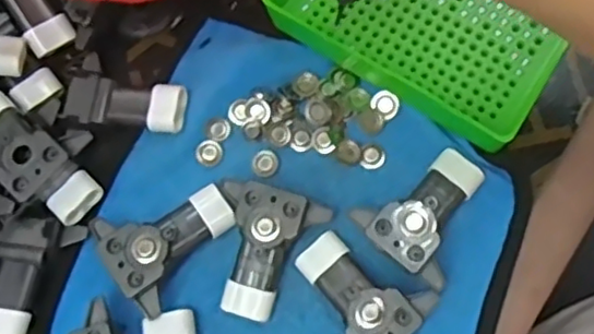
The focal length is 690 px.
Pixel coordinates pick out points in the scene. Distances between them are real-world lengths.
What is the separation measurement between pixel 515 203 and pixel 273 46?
0.512 feet

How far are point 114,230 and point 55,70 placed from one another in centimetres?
10.8

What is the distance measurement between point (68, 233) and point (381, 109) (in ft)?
0.580

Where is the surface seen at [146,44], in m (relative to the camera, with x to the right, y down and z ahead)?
(-0.086, -0.071, 0.397)

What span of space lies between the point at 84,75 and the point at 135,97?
0.030m

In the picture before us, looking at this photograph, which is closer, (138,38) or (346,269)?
(346,269)

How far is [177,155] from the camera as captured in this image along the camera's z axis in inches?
14.77

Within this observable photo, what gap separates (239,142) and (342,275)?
93 millimetres

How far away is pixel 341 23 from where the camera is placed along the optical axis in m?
0.375

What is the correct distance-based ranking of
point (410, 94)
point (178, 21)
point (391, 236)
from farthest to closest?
point (178, 21) > point (410, 94) > point (391, 236)

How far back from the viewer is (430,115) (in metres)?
0.363

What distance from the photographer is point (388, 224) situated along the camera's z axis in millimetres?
333

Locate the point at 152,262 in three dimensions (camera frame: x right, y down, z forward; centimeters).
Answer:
(-7.1, 4.7, 34.5)

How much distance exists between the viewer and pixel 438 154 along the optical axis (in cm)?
35.8

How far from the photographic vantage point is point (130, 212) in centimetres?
36.8

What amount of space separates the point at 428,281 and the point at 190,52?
18.1 centimetres

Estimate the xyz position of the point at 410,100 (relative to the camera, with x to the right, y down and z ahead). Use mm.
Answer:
(61, -35, 366)

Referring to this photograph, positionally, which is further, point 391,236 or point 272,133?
point 272,133

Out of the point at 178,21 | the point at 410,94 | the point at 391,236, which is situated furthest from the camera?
the point at 178,21

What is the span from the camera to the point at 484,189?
35.2 centimetres

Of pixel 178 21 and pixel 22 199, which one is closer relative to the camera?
pixel 22 199

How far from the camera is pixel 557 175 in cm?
35.4

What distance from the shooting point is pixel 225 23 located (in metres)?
0.391
